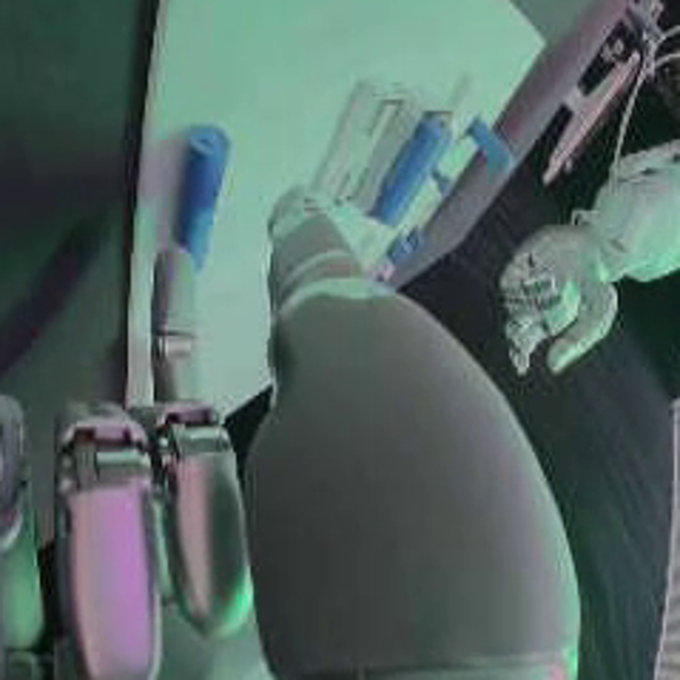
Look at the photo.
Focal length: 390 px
What's the camera depth reading for the spot at pixel <109, 274>?
Depth: 0.138 m.
Depth-wise, the spot at pixel <160, 69> or the spot at pixel <12, 143>: which comes first?
It looks like the spot at pixel <12, 143> is nearer.
Which lies at the greater depth: the spot at pixel <240, 146> or the spot at pixel <394, 248>?
the spot at pixel <394, 248>
Distance of the spot at pixel <109, 274> relative to the spot at pixel <220, 143>?
0.066 m or so.
what depth is the spot at pixel <220, 143> at
That's 0.118 m.
